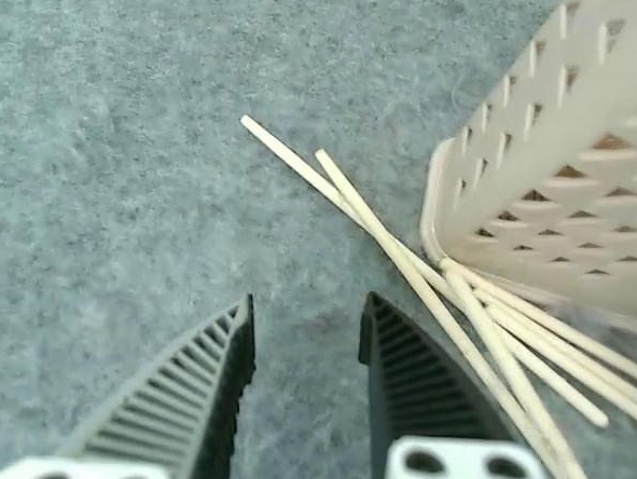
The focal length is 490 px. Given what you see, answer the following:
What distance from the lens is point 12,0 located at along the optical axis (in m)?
0.217

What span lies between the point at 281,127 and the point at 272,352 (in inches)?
3.79

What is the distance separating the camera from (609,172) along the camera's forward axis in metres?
0.128

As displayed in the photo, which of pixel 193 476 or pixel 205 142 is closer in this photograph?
pixel 193 476

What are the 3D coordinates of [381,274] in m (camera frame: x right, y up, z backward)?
(0.025, -0.014, -0.196)

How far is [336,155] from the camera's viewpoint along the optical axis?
212 millimetres

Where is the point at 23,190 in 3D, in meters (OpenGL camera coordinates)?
(-0.114, 0.019, -0.186)

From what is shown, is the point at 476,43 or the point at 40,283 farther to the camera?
the point at 476,43

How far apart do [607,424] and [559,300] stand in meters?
0.050

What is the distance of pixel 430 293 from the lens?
0.194 m

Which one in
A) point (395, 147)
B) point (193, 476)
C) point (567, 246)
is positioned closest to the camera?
point (193, 476)

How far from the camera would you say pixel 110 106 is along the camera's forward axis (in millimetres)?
203

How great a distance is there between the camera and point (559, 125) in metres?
0.132

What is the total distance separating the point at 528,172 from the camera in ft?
0.475

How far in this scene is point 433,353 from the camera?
4.19 inches

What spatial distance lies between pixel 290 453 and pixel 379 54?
0.595ft

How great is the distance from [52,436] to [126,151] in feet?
0.356

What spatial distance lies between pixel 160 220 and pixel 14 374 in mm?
73

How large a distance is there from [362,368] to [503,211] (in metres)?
0.075

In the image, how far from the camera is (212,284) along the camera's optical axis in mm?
185

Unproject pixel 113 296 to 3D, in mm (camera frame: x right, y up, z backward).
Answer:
(-75, -21, -177)

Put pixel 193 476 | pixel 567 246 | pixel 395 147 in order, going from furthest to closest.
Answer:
pixel 395 147 > pixel 567 246 > pixel 193 476

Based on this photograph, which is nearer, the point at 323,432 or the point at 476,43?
the point at 323,432
